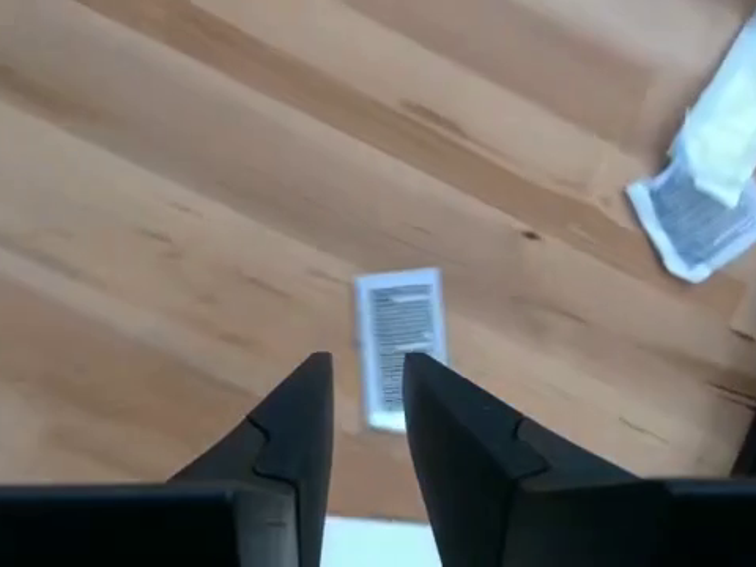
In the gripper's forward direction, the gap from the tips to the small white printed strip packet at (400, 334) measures 0.084 m.
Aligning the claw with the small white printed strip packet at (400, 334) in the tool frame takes 0.018 m to the right and 0.033 m down.
